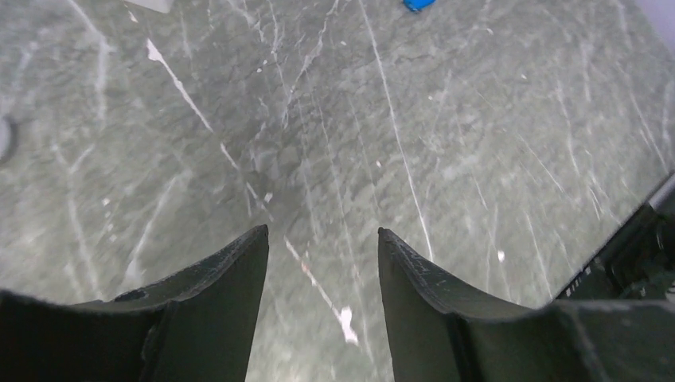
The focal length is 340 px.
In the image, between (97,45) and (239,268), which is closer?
(239,268)

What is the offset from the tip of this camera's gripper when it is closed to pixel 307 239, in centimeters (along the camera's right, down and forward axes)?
(-2.0, 2.4, 15.8)

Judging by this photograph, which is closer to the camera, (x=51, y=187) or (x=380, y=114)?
(x=51, y=187)

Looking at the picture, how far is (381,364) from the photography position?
305 millimetres

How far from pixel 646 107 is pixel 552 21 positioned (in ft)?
0.573

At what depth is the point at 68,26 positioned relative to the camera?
28.9 centimetres

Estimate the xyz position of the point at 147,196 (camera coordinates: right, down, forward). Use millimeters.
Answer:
(-155, 3, 281)

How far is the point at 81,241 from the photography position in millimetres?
263

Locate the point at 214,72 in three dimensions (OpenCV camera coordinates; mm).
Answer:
(-112, -111, 314)

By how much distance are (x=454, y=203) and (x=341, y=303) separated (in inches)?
6.02

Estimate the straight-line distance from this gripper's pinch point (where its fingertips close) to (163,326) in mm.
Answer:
93

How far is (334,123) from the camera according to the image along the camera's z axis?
0.335m

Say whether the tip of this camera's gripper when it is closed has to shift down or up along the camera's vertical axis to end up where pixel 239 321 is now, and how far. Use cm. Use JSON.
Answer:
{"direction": "down", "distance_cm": 2.2}

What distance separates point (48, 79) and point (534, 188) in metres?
0.477

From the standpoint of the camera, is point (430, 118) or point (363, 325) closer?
point (363, 325)

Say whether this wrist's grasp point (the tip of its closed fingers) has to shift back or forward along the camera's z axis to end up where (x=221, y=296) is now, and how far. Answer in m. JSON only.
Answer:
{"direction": "back", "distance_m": 0.060}

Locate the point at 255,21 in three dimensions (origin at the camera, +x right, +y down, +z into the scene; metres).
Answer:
(-0.079, -0.167, 0.333)

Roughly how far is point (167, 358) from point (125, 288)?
247 mm

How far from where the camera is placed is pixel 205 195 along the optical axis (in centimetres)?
29.2

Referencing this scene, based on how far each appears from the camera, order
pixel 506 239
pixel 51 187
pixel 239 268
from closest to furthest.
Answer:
pixel 239 268
pixel 51 187
pixel 506 239

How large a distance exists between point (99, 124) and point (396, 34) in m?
0.301

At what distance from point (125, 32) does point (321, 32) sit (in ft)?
0.587

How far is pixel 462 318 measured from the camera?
0.052 meters

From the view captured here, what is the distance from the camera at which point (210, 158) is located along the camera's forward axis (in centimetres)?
29.9

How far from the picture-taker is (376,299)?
12.36 inches

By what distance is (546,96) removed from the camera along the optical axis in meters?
0.412

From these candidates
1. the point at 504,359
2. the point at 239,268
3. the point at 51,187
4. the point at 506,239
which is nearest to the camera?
the point at 504,359
